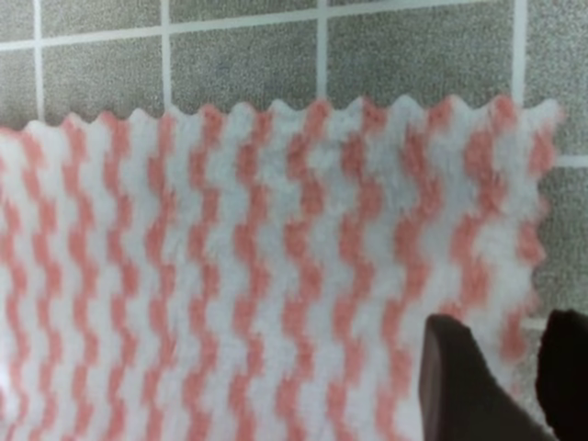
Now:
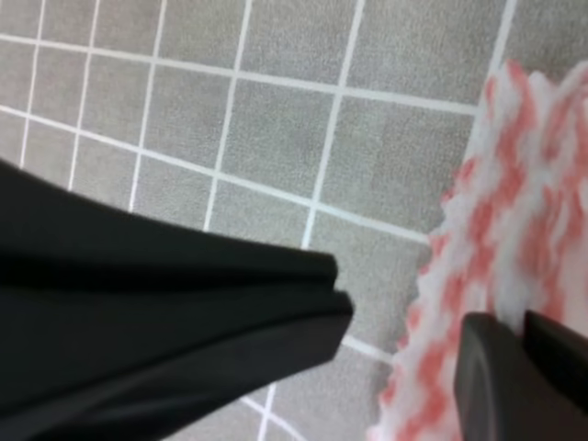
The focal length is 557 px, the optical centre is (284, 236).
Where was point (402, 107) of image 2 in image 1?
out of view
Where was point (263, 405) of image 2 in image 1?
out of view
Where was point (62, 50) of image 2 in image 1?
out of view
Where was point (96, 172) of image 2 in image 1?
out of view
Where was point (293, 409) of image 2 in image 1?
out of view
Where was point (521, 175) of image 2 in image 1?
out of view
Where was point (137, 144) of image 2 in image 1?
out of view
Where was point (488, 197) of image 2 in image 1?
out of view
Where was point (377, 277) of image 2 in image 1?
out of view
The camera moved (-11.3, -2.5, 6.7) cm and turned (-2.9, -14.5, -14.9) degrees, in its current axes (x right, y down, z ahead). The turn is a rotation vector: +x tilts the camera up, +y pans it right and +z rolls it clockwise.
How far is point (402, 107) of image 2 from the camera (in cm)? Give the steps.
Match in image 1: out of view, so can't triangulate
Estimated depth: about 17.1 cm
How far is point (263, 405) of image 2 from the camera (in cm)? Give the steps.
Match in image 1: out of view, so can't triangulate
Estimated depth: about 20.7 cm
